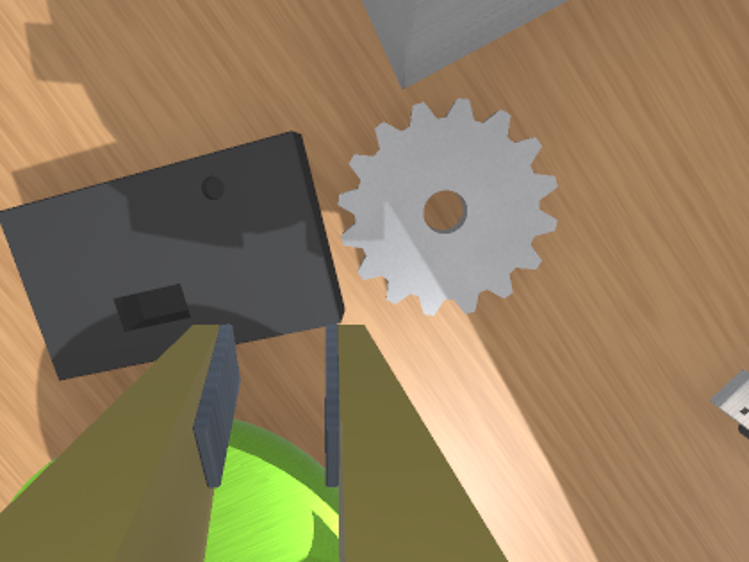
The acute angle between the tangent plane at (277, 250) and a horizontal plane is 0°.
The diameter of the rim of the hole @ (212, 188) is 0.6 centimeters.
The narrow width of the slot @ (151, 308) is 1.0 centimeters.
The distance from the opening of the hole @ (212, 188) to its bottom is 0.3 centimeters.
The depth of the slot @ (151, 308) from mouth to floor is 1.2 centimeters.
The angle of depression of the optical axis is 77°.
